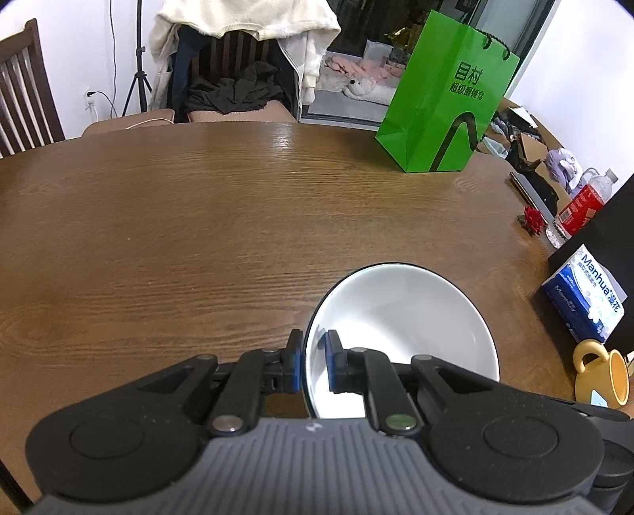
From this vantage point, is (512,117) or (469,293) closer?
(469,293)

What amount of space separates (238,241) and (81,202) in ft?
0.767

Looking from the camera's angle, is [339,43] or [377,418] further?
[339,43]

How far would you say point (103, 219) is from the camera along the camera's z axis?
0.954 ft

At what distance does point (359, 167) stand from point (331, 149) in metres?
0.056

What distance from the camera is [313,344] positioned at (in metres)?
0.134

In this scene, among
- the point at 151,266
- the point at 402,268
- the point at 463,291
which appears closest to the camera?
the point at 402,268

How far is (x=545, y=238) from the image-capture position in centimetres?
50.6

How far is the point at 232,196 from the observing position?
1.166ft

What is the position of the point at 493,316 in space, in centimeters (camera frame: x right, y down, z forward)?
(24.3, 7.1, 34.6)

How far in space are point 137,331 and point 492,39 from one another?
591 mm

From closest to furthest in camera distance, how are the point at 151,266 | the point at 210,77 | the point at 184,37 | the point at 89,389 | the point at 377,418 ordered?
the point at 377,418
the point at 89,389
the point at 151,266
the point at 184,37
the point at 210,77

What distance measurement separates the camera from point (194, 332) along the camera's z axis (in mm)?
253

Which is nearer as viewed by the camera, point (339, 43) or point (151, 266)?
point (151, 266)

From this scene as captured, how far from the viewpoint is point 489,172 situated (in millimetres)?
589

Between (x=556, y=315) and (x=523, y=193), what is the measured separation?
1.103 feet

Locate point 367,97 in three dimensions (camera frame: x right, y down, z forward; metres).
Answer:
(0.465, -1.485, 2.320)

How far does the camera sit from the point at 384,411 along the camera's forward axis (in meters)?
0.063

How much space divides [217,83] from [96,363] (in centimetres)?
107.4

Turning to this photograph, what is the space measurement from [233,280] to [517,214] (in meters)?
0.572

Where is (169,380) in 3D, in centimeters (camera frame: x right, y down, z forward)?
(-4.5, 3.6, 7.8)

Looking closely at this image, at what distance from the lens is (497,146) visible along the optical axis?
1821 millimetres

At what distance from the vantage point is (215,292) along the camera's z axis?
0.919 feet
